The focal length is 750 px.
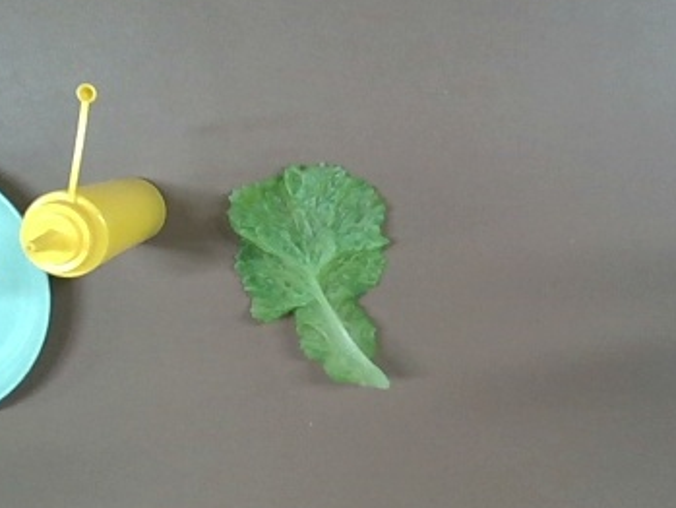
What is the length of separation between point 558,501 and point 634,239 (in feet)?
0.711

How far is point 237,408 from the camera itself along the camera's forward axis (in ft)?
1.898

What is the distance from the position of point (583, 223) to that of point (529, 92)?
10.5 centimetres

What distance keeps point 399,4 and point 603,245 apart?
0.230m

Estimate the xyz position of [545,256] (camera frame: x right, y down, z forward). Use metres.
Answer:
(0.156, 0.002, 0.556)

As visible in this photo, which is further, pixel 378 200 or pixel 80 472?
pixel 80 472

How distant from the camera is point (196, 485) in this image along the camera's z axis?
0.588m

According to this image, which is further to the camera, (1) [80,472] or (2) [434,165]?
(1) [80,472]

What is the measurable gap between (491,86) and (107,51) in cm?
27.2

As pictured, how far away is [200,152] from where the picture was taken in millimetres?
550

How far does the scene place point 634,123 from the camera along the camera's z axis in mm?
540

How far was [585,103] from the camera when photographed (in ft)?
1.769

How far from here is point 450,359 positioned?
0.570 meters

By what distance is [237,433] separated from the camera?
0.581 meters

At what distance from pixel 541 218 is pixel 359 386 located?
0.616ft

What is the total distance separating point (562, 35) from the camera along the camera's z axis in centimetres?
53.3

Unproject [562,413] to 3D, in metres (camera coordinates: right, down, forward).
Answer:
(0.176, 0.125, 0.574)

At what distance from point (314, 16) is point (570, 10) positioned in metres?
0.181

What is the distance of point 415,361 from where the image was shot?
0.571 metres

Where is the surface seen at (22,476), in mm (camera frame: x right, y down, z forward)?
(-246, 173, 589)

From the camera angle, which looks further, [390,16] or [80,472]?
[80,472]
